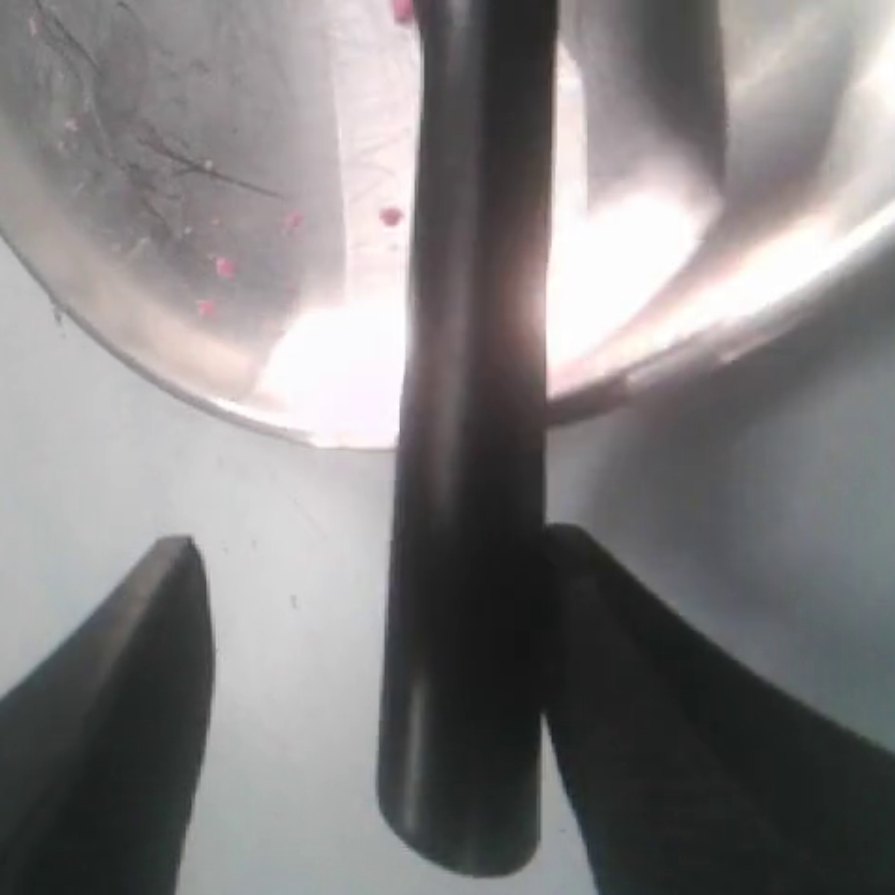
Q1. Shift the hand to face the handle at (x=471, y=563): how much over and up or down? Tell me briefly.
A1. That's 1.2 centimetres right and 2.2 centimetres up.

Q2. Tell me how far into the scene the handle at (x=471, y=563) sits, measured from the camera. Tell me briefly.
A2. I'd estimate 10.2 centimetres.

